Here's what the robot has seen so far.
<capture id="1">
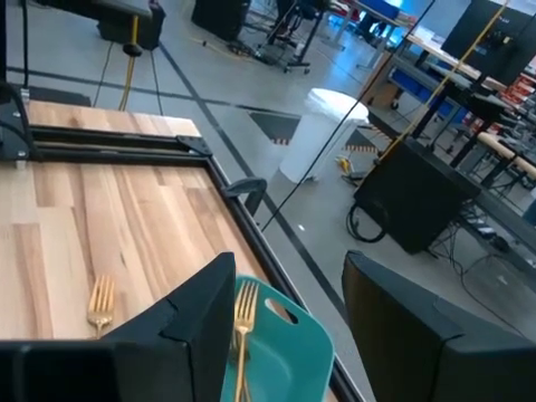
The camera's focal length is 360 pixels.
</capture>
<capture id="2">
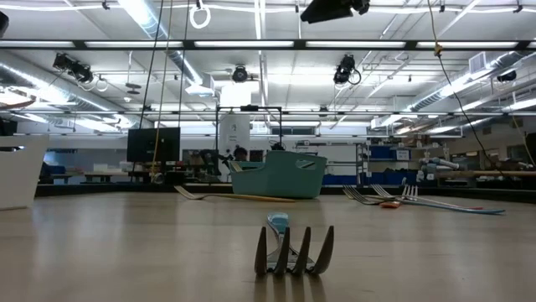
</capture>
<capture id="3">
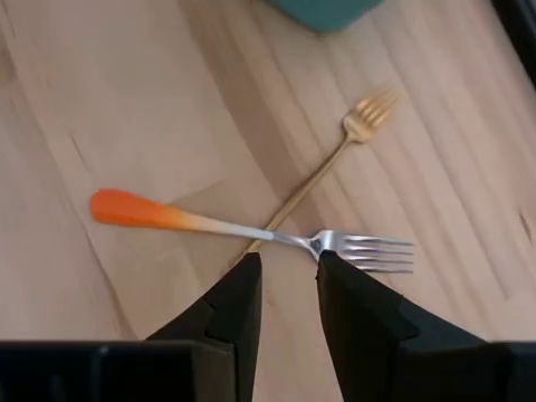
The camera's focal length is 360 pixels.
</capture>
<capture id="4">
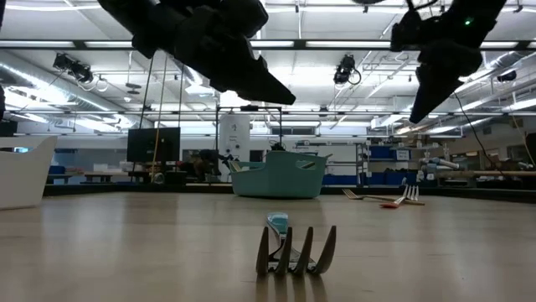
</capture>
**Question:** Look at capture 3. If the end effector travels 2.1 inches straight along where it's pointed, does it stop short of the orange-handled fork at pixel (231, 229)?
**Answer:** yes

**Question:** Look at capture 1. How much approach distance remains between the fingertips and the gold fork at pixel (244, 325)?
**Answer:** about 9.7 inches

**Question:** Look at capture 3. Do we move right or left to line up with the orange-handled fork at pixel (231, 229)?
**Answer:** left

